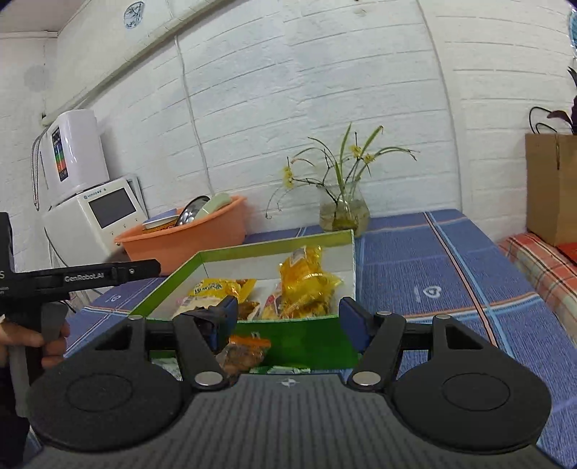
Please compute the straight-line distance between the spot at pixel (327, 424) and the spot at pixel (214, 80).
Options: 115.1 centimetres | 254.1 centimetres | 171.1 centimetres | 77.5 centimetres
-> 77.5 centimetres
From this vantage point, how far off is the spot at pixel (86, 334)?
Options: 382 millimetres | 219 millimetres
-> 382 millimetres
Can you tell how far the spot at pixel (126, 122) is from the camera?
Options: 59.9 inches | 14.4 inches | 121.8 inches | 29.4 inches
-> 29.4 inches
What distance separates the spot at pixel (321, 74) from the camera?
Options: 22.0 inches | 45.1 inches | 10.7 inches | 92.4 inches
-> 22.0 inches
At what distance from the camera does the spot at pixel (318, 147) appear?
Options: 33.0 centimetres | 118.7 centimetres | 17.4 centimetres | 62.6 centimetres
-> 62.6 centimetres
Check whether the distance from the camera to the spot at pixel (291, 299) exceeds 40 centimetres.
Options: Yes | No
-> No
